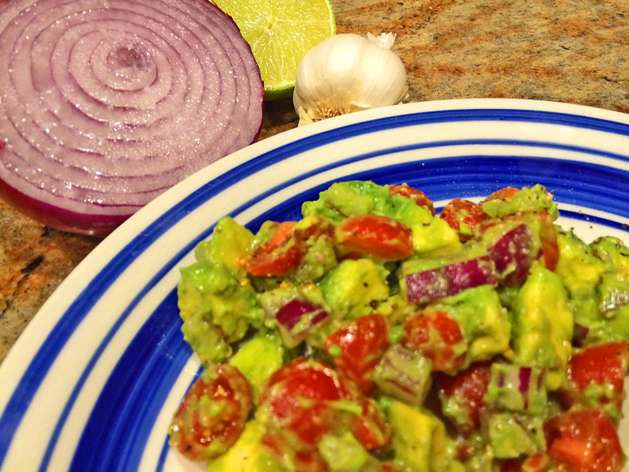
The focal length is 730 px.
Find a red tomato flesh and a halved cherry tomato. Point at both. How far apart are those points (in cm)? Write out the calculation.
Red tomato flesh: at (212, 415), depth ≈ 18.6 cm
Halved cherry tomato: at (303, 408), depth ≈ 17.8 cm
Offset in the image plane ≈ 2.4 cm
Depth offset = 18.6 - 17.8 = 0.8 cm
Straight-line distance = sqrt(offset in the image plane^2 + depth offset^2) = sqrt(2.4^2 + 0.8^2) = 2.5 cm
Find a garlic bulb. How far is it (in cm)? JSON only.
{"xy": [347, 77], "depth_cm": 27.9}
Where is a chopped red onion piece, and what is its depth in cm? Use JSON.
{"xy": [449, 279], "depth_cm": 19.5}
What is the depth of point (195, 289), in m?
0.202
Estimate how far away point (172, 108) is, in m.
0.266
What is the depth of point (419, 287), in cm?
19.6
